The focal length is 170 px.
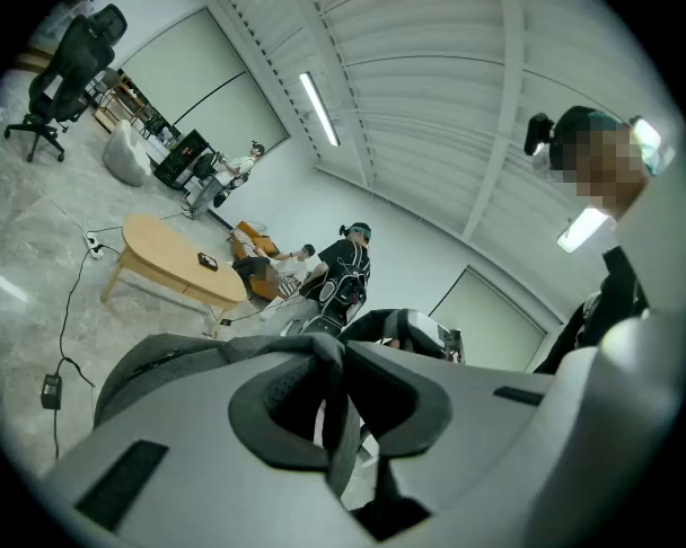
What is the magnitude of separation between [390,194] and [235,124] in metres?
3.250

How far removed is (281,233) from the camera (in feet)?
10.552

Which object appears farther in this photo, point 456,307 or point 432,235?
point 432,235

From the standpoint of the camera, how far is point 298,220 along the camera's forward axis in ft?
10.496

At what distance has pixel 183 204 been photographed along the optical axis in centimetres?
200.1

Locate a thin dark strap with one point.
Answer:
[334, 424]

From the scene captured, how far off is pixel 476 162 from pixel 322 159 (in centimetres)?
336.4

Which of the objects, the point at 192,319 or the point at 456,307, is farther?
the point at 456,307

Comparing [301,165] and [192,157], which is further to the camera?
[301,165]

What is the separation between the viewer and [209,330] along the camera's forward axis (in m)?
1.102

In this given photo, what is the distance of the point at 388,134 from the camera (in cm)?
171.8

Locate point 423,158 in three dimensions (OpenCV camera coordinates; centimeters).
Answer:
(97.5, -136.2, 166.4)

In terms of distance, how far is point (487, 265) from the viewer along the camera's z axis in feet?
6.074

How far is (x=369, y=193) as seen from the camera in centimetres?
290.4

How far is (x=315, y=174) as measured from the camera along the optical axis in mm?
3629

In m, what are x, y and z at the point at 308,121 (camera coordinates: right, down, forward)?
(-0.650, -2.983, 2.548)

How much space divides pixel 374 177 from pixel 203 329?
10.197 ft

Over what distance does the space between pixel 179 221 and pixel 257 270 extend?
4.332ft
